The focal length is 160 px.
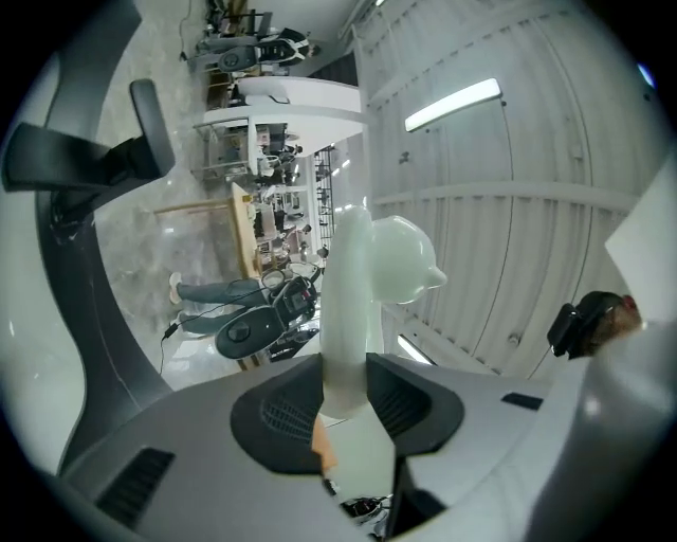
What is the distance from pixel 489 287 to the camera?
1284mm

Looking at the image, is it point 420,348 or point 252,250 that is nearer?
point 252,250

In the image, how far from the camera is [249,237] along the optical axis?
4.564ft

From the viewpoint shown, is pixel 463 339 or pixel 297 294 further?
pixel 463 339

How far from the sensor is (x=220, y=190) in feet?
6.569

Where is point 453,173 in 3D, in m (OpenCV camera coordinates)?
(1.267, -1.122, 1.402)

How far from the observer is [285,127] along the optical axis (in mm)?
2235

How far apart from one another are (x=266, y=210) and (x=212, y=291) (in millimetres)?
2029

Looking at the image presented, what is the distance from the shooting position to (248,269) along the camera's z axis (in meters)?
1.203

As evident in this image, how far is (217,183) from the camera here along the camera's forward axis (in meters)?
1.941

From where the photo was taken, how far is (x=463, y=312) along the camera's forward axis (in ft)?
5.266

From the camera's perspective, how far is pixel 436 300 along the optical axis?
199.3cm

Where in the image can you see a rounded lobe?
(394,260)

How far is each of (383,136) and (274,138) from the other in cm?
218.2

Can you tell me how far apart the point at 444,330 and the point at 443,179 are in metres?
1.945

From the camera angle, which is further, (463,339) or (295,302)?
(463,339)

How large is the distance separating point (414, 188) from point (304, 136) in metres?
3.455

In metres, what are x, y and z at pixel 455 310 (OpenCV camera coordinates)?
(1.430, 0.471, 1.713)
